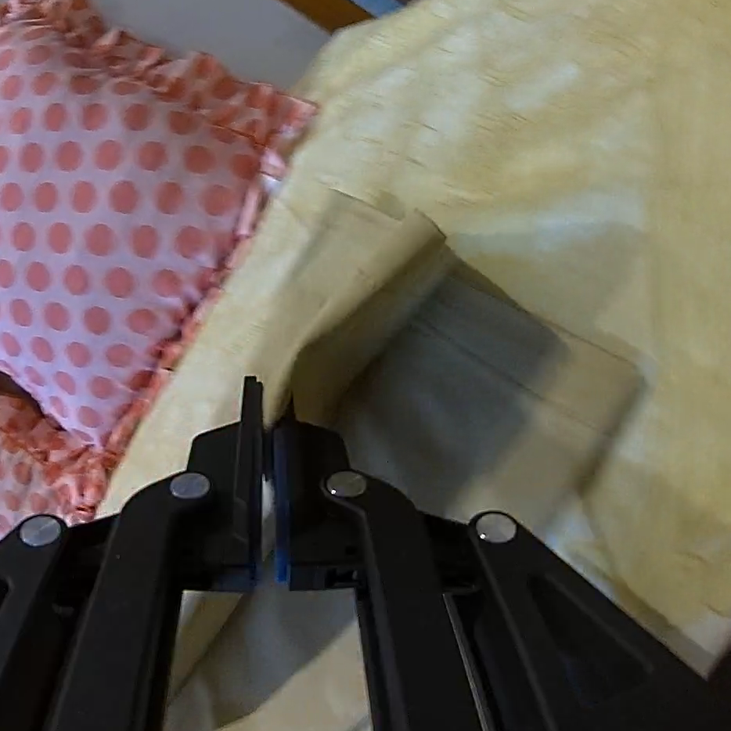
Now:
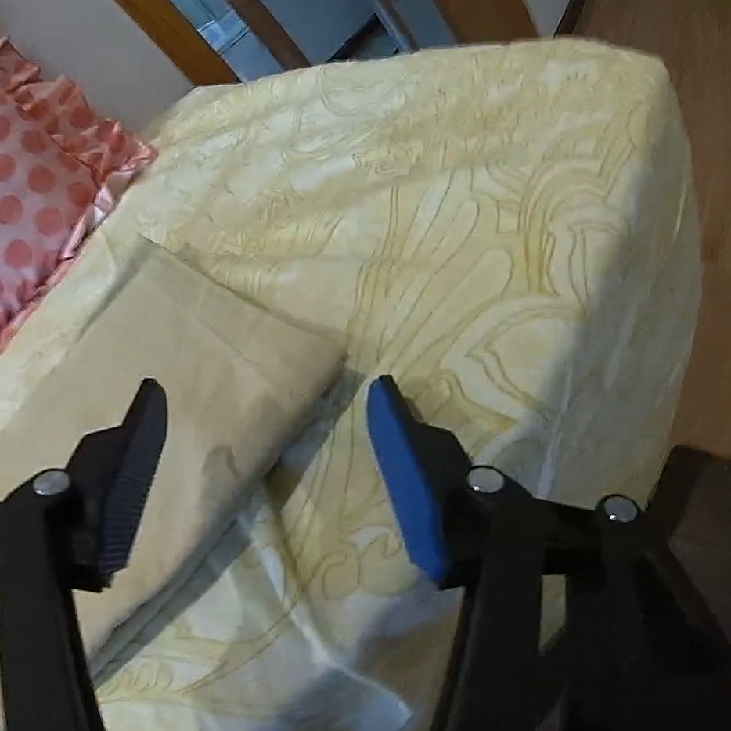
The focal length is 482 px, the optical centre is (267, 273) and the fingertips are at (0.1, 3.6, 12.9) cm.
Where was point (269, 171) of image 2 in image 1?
[470, 96]
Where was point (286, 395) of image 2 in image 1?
[594, 375]
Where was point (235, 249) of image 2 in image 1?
[464, 192]
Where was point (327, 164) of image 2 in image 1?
[544, 77]
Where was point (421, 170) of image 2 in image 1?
[668, 65]
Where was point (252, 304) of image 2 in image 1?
[521, 260]
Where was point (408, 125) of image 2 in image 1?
[624, 19]
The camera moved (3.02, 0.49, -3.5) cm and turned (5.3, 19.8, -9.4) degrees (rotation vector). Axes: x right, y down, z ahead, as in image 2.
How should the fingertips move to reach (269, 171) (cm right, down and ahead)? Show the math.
In image 1: (470, 96)
Lens distortion: too large to triangulate
Depth ≈ 26.0 cm
Right of the camera = (x − centre x) × depth / focal length = (269 − 267) × 26.0 / 482 = 0.1 cm
Down from the camera = (y − centre y) × depth / focal length = (171 − 273) × 26.0 / 482 = -5.5 cm
From the fingertips = (right, down, depth) − fingertips = (0.1, -5.5, 26.0) − (0.1, 3.6, 12.9) = (0.0, -9.1, 13.1) cm
Would closing now pinch that exact spot? no
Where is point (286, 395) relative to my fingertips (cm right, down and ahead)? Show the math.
In image 1: (594, 375)
Lens distortion: too large to triangulate
Depth ≈ 13.6 cm
Right of the camera = (x − centre x) × depth / focal length = (286 − 267) × 13.6 / 482 = 0.5 cm
Down from the camera = (y − centre y) × depth / focal length = (395 − 273) × 13.6 / 482 = 3.4 cm
From the fingertips = (right, down, depth) − fingertips = (0.5, 3.4, 13.6) − (0.1, 3.6, 12.9) = (0.4, -0.2, 0.7) cm
Would closing now pinch that exact spot? maybe
